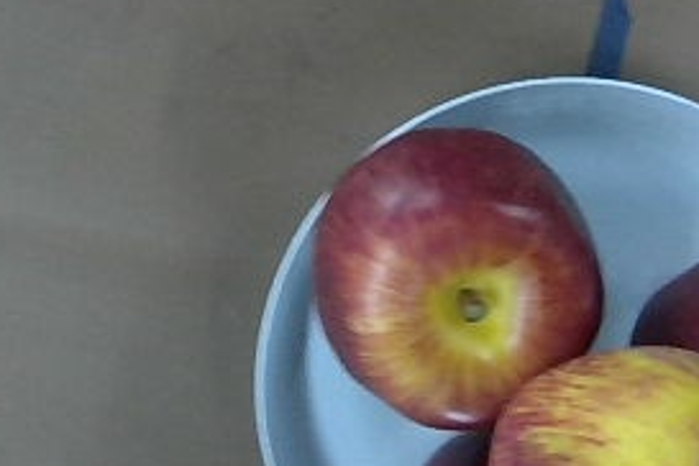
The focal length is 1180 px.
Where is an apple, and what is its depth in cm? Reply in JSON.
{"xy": [462, 282], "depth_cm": 28.8}
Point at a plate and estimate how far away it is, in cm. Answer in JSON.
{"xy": [672, 180], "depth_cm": 35.1}
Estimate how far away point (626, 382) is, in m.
0.257
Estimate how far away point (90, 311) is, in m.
0.358
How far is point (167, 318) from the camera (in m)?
0.359
